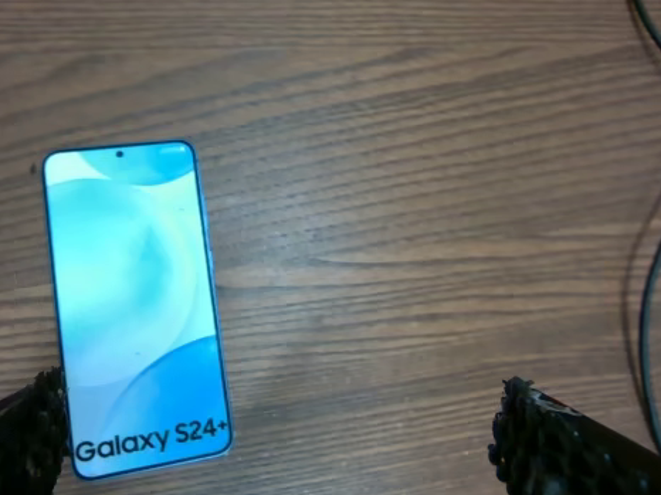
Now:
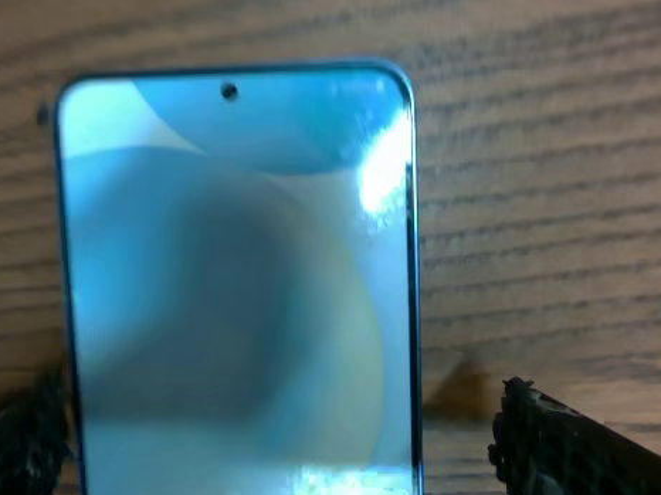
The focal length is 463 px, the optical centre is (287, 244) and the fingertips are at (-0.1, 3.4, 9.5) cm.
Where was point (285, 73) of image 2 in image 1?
[143, 145]
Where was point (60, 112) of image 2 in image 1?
[45, 167]
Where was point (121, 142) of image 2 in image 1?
[74, 177]
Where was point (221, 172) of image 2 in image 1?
[119, 187]
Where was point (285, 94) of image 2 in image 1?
[143, 153]
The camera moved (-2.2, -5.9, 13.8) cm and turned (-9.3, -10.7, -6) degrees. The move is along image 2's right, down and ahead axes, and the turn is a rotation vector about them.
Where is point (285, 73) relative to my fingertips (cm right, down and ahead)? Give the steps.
Match in image 1: (143, 145)
Lens distortion: small
Without the rotation = (143, 145) rotated by (9.3, 10.7, 6) degrees = (244, 58)
Parallax in x = 244 − 285 = -41 px
Pixels from centre = 244 − 287 = -43 px
Depth = (focal length × move right − pixels from centre × move ahead) / parallax = (463 × (-2.2) − (-43) × 13.8) / (-41) = (-1018.6 − (-593.4)) / (-41) = -425.2 / (-41) = 10.4 cm
Right of the camera = (x − centre x) × depth / focal length = (285 − 287) × 10.4 / 463 = 0.0 cm
Down from the camera = (y − centre y) × depth / focal length = (73 − 244) × 10.4 / 463 = -3.8 cm
Offset = (right, down, depth) − fingertips = (0.0, -3.8, 10.4) − (-0.1, 3.4, 9.5) = (0.1, -7.2, 0.9) cm
Would closing now pinch that exact spot? no
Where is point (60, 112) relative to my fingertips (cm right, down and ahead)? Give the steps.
Match in image 1: (45, 167)
Lens distortion: small
Without the rotation = (45, 167) rotated by (9.3, 10.7, 6) degrees = (151, 76)
Parallax in x = 151 − 60 = 91 px
Pixels from centre = 151 − 287 = -136 px
Depth = (focal length × move right − pixels from centre × move ahead) / parallax = (463 × (-2.2) − (-136) × 13.8) / 91 = (-1018.6 − (-1876.8)) / 91 = 858.2 / 91 = 9.4 cm
Right of the camera = (x − centre x) × depth / focal length = (60 − 287) × 9.4 / 463 = -4.6 cm
Down from the camera = (y − centre y) × depth / focal length = (112 − 244) × 9.4 / 463 = -2.7 cm
Offset = (right, down, depth) − fingertips = (-4.6, -2.7, 9.4) − (-0.1, 3.4, 9.5) = (-4.5, -6.1, -0.1) cm
Would closing now pinch that exact spot? no
